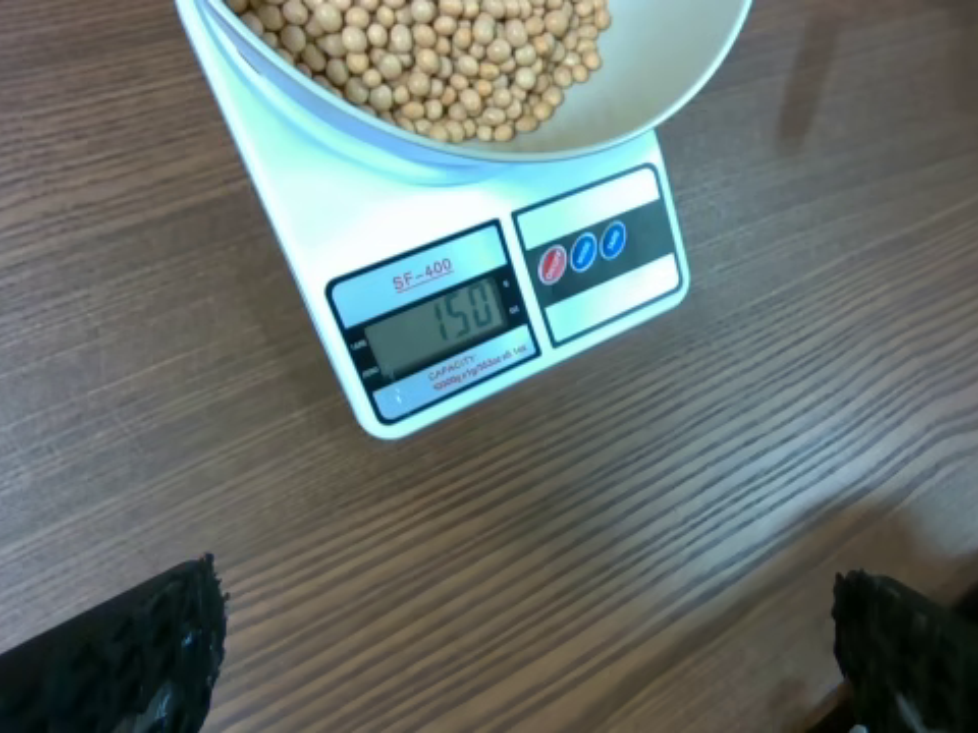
how much distance between gripper fingers and the scale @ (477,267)
Use a full sentence.
=> The separation between the fingertips and the scale measures 166 millimeters.
